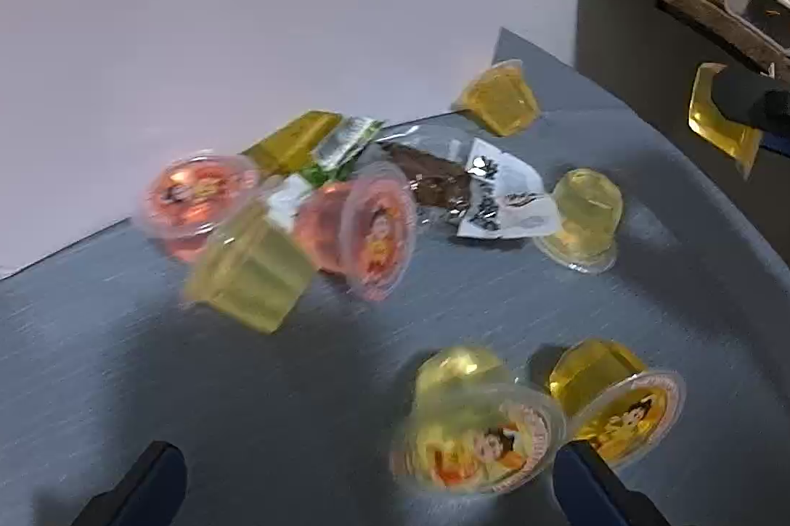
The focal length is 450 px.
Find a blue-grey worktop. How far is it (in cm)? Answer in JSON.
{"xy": [309, 503], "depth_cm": 11.8}
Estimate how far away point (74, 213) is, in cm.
15.3
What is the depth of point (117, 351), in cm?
13.8
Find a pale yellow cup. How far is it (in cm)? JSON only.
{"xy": [251, 274], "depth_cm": 13.2}
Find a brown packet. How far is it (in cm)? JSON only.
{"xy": [433, 180], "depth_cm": 18.1}
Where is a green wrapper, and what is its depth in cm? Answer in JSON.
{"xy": [345, 144], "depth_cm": 16.6}
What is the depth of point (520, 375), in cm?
14.9
